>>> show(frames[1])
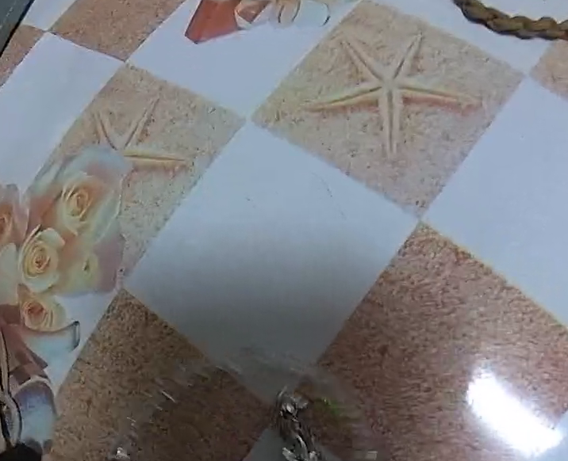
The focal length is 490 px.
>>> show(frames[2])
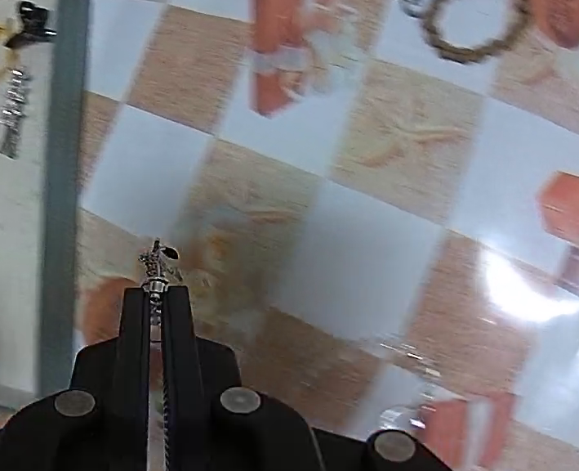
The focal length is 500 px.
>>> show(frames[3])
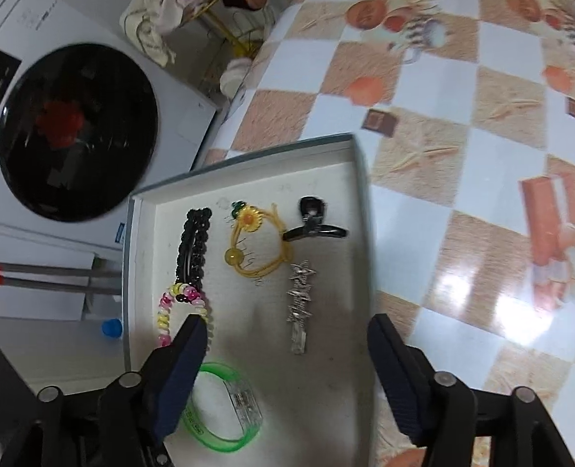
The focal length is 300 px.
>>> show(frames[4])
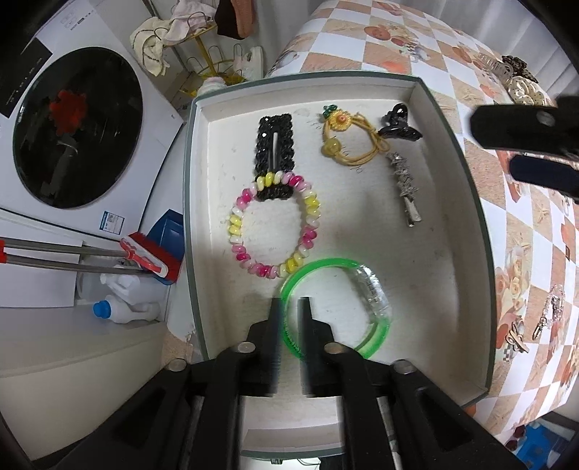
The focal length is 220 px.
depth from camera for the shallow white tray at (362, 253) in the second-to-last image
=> 7.5 in.
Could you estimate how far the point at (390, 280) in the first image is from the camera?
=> 5.2 in.
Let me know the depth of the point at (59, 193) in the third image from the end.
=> 10.0 in.
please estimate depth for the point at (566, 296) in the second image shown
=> 8.4 in.
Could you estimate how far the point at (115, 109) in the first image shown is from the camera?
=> 6.8 in.
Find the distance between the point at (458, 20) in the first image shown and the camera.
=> 6.2 in.
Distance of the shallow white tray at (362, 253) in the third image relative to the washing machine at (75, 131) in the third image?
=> 30.4 in.
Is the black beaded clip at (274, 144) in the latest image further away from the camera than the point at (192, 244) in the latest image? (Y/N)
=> Y.
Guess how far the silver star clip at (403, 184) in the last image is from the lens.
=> 6.2 in.
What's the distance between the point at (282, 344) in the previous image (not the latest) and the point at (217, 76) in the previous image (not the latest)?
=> 47.9 in.
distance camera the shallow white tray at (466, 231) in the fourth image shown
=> 5.5 in.
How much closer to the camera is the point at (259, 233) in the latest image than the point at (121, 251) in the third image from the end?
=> 4.2 in.
